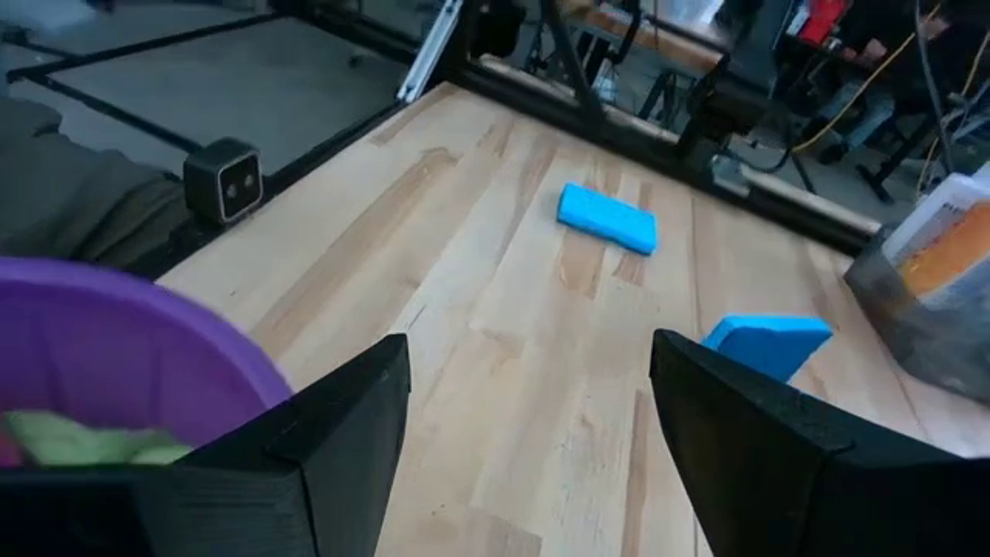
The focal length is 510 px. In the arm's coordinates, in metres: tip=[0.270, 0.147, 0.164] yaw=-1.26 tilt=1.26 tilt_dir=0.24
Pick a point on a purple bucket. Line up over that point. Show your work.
Purple bucket: at (121, 358)
Where the gripper would land: below the image
Offset right in the image ≈ -0.113 m
Offset up in the image ≈ 0.028 m
Image right, in the arm's axes = (cos(yaw), sin(yaw)) = (cos(-1.26), sin(-1.26)) = (0.306, -0.952)
Image up, in the arm's axes = (-sin(yaw), cos(yaw)) = (0.952, 0.306)
Move = offset right * image right + offset up * image up = -0.113 * (0.306, -0.952) + 0.028 * (0.952, 0.306) = (-0.008, 0.116) m
New position = tip + move = (0.270, 0.147) + (-0.008, 0.116) = (0.262, 0.263) m
Length of the move = sqrt((-0.008)^2 + 0.116^2) = 0.116 m
Lined up to begin with (within 0.02 m)? 0.116 >= 0.02, so no
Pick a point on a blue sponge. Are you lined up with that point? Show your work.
Blue sponge: at (596, 214)
Where the gripper would land: below the image
Offset right in the image ≈ 0.135 m
Offset up in the image ≈ 0.368 m
Image right, in the arm's axes = (cos(yaw), sin(yaw)) = (cos(-1.26), sin(-1.26)) = (0.306, -0.952)
Image up, in the arm's axes = (-sin(yaw), cos(yaw)) = (0.952, 0.306)
Move = offset right * image right + offset up * image up = 0.135 * (0.306, -0.952) + 0.368 * (0.952, 0.306) = (0.392, -0.016) m
New position = tip + move = (0.270, 0.147) + (0.392, -0.016) = (0.662, 0.131) m
Length of the move = sqrt(0.392^2 + (-0.016)^2) = 0.392 m
Lined up (within 0.02 m)? 0.392 >= 0.02, so no
